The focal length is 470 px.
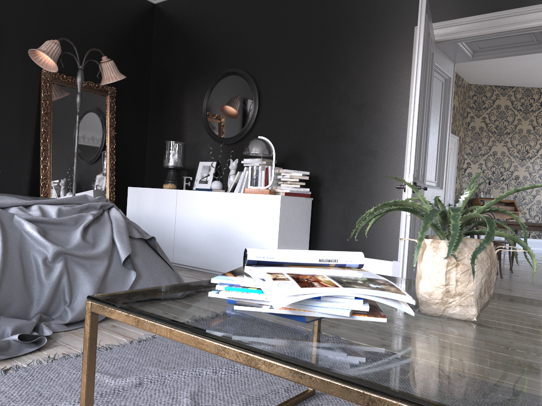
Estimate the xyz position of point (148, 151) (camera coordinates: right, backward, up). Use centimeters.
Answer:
(-175, -672, 87)

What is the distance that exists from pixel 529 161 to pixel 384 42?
828cm

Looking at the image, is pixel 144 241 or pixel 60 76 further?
pixel 60 76

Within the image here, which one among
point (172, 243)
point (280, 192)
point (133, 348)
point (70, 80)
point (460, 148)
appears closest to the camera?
point (133, 348)

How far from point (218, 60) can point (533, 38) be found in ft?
11.5

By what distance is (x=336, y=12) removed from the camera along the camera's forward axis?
4.88m

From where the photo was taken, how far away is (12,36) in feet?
17.1

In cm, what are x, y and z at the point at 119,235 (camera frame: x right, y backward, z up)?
(-104, -322, -16)

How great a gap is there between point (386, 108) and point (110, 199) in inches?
145

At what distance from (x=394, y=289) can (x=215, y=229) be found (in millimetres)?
4035

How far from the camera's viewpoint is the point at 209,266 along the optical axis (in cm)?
501

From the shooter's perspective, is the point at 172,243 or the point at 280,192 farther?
the point at 172,243

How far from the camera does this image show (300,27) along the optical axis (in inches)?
203

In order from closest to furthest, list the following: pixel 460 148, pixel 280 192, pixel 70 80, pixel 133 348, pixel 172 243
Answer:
pixel 133 348 < pixel 280 192 < pixel 172 243 < pixel 70 80 < pixel 460 148

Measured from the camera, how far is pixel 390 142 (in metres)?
4.50

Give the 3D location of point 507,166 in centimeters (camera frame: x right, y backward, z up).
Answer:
(561, -1115, 110)

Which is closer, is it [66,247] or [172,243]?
[66,247]

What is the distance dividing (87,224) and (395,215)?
2.75m

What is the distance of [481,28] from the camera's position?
13.2 feet

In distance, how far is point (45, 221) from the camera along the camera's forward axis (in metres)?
2.93

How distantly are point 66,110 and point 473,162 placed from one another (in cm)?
913

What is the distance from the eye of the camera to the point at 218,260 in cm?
494

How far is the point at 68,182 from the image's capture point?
5.70 meters
